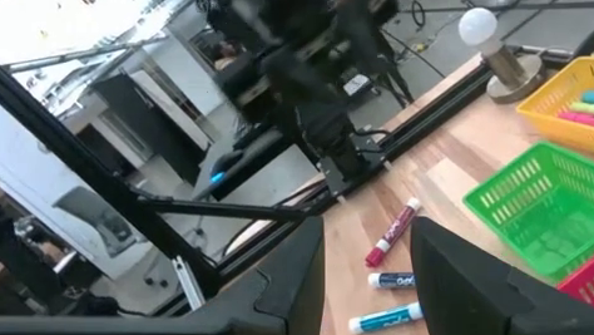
Point x=533, y=296 is how far from the camera? Round it. Don't use digits.
Answer: Six centimetres
What depth would a depth sensor at the camera report for point x=36, y=60? Round it. Don't use digits.
Answer: Three hundred ninety centimetres
what is distance between point x=437, y=217 and point x=105, y=52
Round it. Don't use digits.
Answer: Four hundred thirty-four centimetres
Check the photo: how much farther is point x=188, y=138 than point x=437, y=47? Round it. Don't use digits.
Answer: Eighty-five centimetres
Depth-wise, which is further back, point x=105, y=52 or point x=437, y=217?
Answer: Point x=105, y=52
Need depth of point x=74, y=295 from the camera. Round it. Don't use digits.
Answer: Eighty-three centimetres
In the actual world, point x=36, y=60 is how far from point x=74, y=295? Round it. Don't use digits.
Answer: Three hundred eighty-five centimetres
